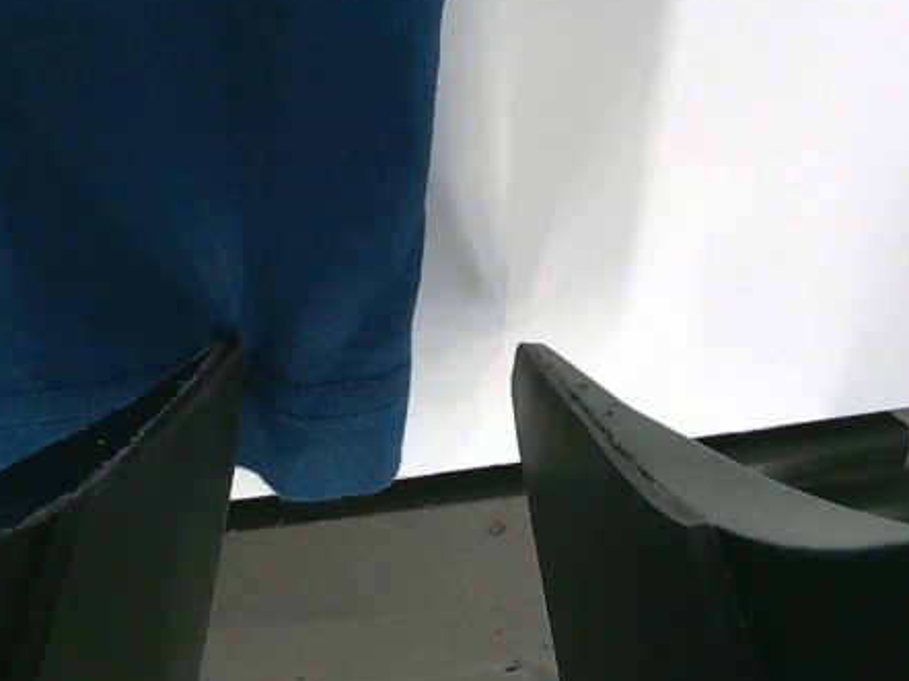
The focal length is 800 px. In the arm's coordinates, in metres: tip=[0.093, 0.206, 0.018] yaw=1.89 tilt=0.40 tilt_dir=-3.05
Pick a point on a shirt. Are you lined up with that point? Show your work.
Shirt: pixel (87, 81)
Going straight down, the gripper lands at: (370, 356)
Offset right in the picture ≈ -0.043 m
Offset up in the picture ≈ 0.053 m
Picture right, in the arm's axes = (cos(yaw), sin(yaw)) = (cos(1.89), sin(1.89)) = (-0.314, 0.949)
Picture up, in the arm's axes = (-sin(yaw), cos(yaw)) = (-0.949, -0.314)
Move = offset right × picture right + offset up × picture up = -0.043 × (-0.314, 0.949) + 0.053 × (-0.949, -0.314) = (-0.037, -0.057) m
Goal = tip + move = (0.093, 0.206) + (-0.037, -0.057) = (0.056, 0.149) m
Length of the move = √((-0.037)² + (-0.057)²) = 0.068 m
Lined up (within 0.02 m)? 0.068 ≥ 0.02, so no
